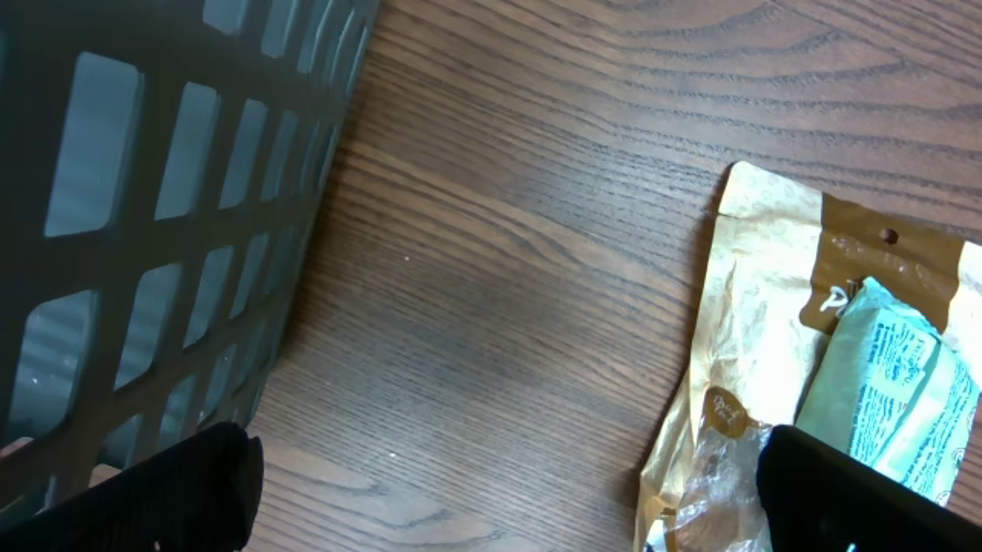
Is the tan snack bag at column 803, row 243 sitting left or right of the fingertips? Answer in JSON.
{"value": "right"}
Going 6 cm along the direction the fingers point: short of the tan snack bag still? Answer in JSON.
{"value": true}
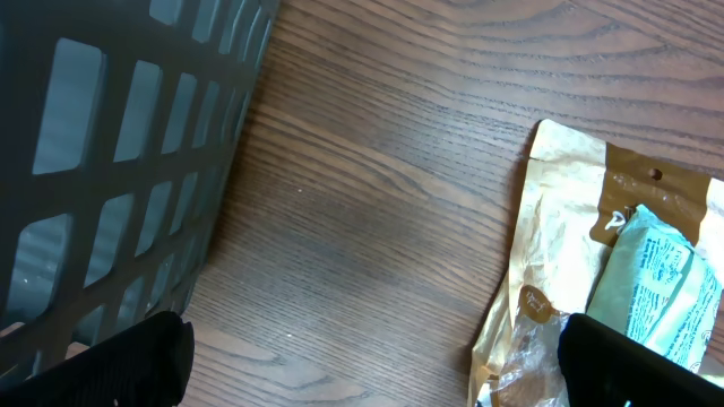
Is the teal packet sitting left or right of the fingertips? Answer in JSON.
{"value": "right"}
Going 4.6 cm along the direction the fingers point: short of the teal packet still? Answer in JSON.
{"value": true}
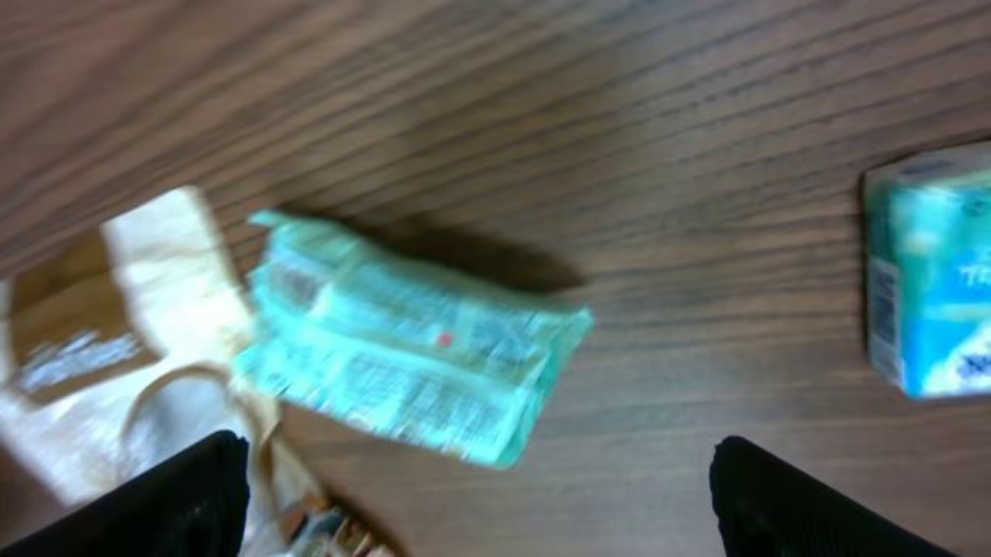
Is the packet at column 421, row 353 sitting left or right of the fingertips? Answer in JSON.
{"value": "left"}
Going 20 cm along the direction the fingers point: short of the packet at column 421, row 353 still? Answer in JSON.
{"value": false}
